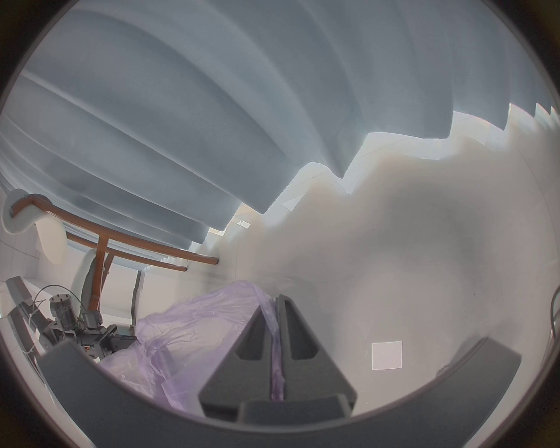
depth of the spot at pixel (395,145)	246 millimeters
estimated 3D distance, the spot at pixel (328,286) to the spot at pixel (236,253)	305 millimeters
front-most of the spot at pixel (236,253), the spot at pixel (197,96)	the spot at pixel (197,96)
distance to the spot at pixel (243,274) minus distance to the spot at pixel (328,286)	149 millimeters
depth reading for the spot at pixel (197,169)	249 millimeters
